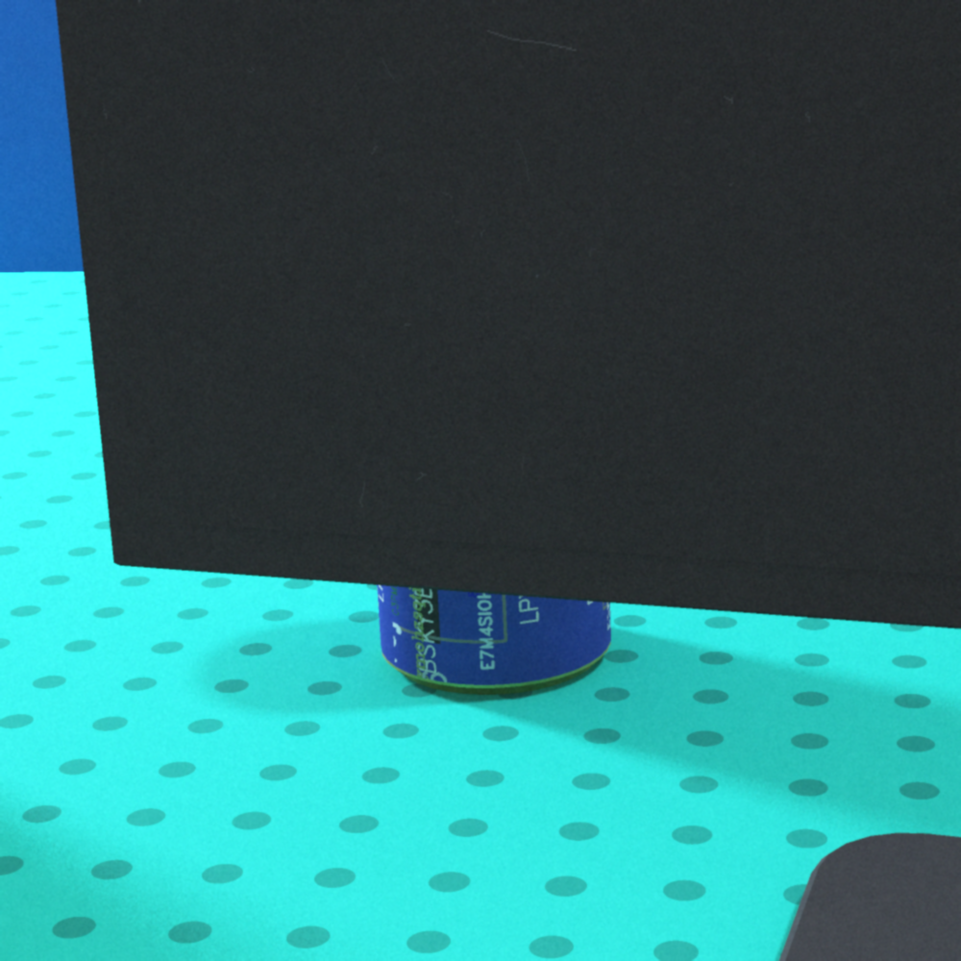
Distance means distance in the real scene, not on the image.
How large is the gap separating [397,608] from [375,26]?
0.884 feet

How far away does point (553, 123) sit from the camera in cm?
43.1

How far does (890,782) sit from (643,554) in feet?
0.59

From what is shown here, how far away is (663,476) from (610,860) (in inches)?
6.05

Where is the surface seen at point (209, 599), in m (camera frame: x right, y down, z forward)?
(-0.095, 0.041, 0.758)

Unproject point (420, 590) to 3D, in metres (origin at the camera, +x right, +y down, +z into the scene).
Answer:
(-0.018, 0.034, 0.661)

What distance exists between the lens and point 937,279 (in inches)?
16.40

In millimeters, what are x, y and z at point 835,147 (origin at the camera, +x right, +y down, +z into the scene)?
(68, -64, 415)

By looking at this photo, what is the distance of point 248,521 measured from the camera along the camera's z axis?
18.93 inches

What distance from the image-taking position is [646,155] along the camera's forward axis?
1.401 feet

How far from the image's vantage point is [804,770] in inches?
23.97

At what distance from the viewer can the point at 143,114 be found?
18.03 inches

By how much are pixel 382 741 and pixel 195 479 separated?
17.9cm

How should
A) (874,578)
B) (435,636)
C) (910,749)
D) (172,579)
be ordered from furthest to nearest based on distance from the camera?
(172,579) → (435,636) → (910,749) → (874,578)

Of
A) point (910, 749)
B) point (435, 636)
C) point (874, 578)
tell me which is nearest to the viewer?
point (874, 578)

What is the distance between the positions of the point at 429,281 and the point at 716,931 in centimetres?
18.3

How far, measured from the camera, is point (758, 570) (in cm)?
44.7

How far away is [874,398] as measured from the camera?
0.43 metres

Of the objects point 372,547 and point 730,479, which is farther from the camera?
point 372,547

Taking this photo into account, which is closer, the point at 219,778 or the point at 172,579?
the point at 219,778

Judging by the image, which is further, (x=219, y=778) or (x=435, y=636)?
(x=435, y=636)

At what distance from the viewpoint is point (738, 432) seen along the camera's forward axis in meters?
0.44
